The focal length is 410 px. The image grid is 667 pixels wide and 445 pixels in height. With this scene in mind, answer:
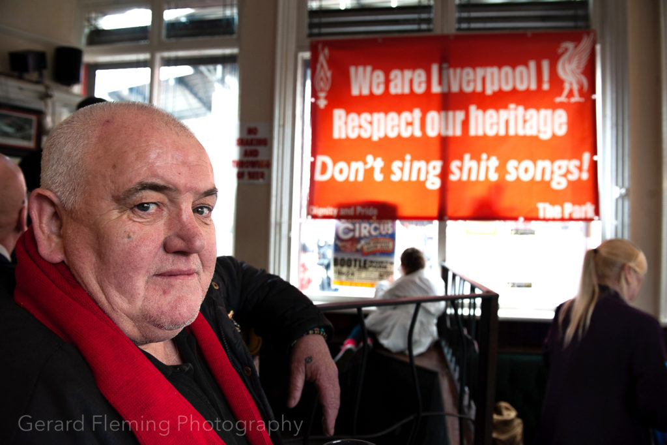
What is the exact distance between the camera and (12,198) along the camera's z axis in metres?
1.54

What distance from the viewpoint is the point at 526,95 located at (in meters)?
3.32

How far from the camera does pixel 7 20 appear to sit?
143 inches

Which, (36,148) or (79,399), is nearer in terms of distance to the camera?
(79,399)

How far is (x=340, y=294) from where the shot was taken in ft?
11.9

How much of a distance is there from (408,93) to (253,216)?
1.70 m

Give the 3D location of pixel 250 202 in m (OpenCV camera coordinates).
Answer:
(-0.74, -0.18, 3.63)

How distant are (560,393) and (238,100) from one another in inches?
128

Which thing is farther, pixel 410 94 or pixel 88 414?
pixel 410 94

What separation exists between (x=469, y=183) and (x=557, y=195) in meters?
0.69

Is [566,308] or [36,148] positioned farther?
[36,148]

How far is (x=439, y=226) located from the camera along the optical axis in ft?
11.7

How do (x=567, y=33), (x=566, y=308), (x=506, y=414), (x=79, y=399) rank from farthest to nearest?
(x=567, y=33), (x=506, y=414), (x=566, y=308), (x=79, y=399)

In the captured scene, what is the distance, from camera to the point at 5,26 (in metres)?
3.59

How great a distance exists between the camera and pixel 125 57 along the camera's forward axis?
404 centimetres

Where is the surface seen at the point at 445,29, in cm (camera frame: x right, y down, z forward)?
(96, -165, 351)

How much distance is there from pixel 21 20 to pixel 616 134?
5.18m

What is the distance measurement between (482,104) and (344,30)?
139 cm

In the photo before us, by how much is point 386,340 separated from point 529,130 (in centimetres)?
203

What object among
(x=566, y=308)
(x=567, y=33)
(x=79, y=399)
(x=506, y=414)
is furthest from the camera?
(x=567, y=33)

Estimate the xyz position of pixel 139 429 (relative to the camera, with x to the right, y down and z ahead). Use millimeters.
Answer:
(-280, 296, 589)

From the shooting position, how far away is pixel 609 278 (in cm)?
195

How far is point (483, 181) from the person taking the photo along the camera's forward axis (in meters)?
3.36
